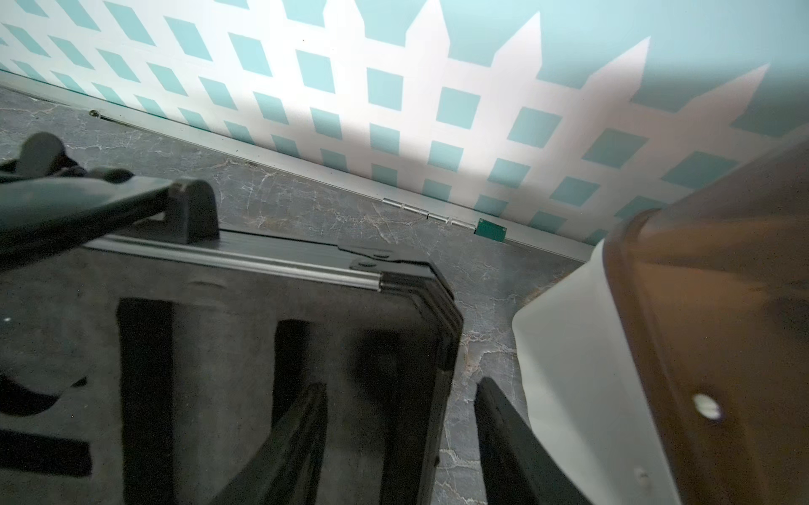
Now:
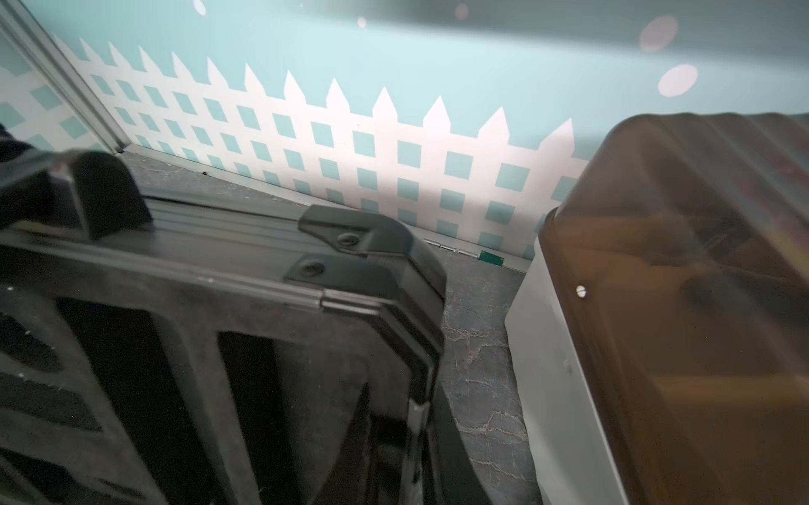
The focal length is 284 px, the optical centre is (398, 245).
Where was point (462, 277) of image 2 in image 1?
[458, 261]
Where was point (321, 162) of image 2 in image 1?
[258, 97]
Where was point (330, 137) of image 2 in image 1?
[264, 59]
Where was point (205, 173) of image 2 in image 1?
[94, 113]
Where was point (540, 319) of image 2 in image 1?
[584, 370]
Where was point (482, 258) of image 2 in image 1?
[480, 230]
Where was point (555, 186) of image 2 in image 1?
[593, 142]
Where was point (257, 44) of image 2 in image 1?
out of view
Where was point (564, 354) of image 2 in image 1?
[637, 462]
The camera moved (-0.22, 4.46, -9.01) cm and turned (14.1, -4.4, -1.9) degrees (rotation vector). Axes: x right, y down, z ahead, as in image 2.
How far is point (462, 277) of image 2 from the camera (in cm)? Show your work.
Match in image 1: (458, 261)
Lens distortion: small
Corrected for the turn = (458, 261) rotated by (-14.1, 4.4, 1.9) degrees = (483, 337)
Disparity in y = 337 - 277 = 60 px
Pixels from centre = 337 - 245 = 92 px
Depth = (focal length · move down - pixels from centre · move ahead) / disparity = (284 · 4.46 - 92 · (-9.01)) / 60 = (1266.64 - (-828.92)) / 60 = 2095.56 / 60 = 34.9 cm
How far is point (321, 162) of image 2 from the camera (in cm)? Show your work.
Match in image 1: (258, 97)
Lens distortion: small, but non-square pixels can throw off triangulation
Estimated depth ≈ 40.4 cm
